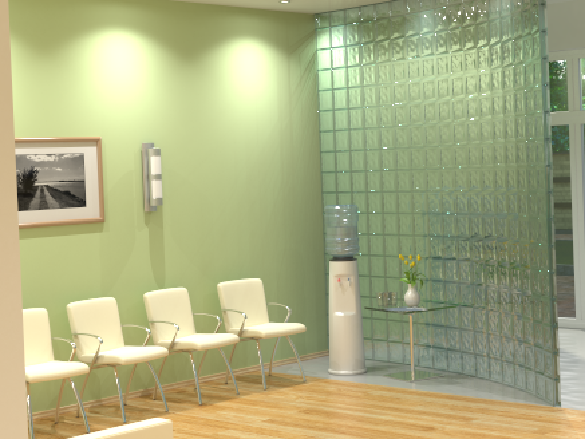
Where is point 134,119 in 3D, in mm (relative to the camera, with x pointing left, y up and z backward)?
(1323, 838, -9964)

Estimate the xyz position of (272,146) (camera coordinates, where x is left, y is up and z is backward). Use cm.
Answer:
(19, 69, -1115)

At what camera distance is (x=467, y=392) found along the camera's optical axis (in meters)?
9.54

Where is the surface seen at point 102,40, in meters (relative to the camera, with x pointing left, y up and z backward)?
(1.55, 1.46, -9.71)

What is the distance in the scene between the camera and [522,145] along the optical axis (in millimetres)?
9246

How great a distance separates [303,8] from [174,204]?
2317 millimetres

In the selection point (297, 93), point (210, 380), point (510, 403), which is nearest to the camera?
point (510, 403)

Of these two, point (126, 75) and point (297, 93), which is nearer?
point (126, 75)

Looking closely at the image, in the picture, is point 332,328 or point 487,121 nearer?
point 487,121

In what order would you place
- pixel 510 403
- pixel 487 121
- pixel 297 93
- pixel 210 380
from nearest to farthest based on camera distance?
pixel 510 403, pixel 487 121, pixel 210 380, pixel 297 93

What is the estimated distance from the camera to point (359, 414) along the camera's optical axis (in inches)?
351

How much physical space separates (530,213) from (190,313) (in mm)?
3004

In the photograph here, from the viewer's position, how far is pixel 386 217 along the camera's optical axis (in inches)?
435

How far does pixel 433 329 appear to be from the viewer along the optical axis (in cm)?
1064

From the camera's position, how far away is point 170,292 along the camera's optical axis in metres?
10.1

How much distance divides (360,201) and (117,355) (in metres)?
3.25

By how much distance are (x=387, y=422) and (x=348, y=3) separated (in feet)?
13.6

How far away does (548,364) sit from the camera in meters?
8.96

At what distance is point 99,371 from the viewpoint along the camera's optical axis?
31.9ft

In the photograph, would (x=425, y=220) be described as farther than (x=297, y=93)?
No

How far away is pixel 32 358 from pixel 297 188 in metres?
3.45

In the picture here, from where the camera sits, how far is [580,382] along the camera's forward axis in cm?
978

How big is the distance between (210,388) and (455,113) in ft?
10.4
